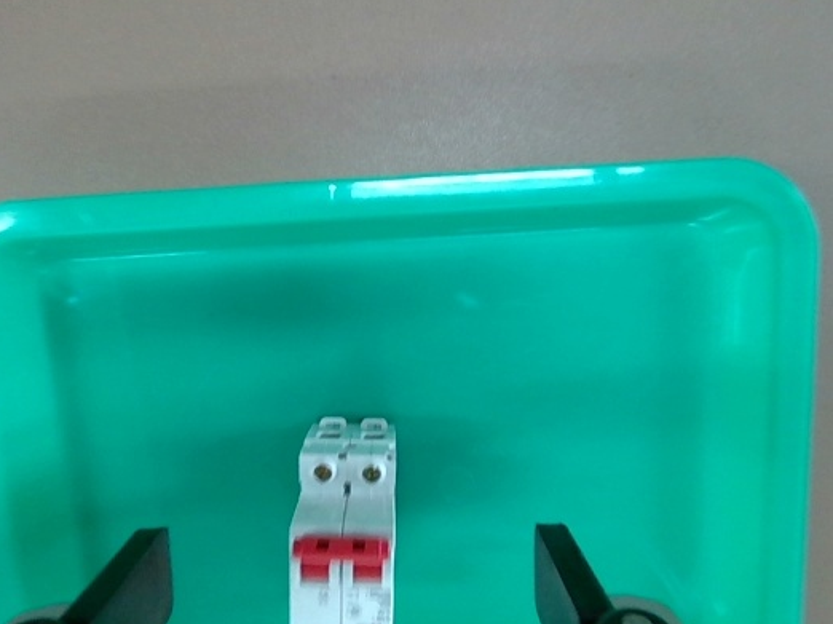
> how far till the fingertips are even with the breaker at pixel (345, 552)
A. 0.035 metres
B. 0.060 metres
A. 0.035 metres
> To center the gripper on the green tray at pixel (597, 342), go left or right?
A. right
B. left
A. right
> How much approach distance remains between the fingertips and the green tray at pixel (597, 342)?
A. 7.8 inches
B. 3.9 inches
B. 3.9 inches
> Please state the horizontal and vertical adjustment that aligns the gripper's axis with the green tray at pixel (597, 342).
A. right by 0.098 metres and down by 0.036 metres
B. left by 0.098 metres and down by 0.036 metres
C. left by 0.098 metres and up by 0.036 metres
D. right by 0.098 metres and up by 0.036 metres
D. right by 0.098 metres and up by 0.036 metres
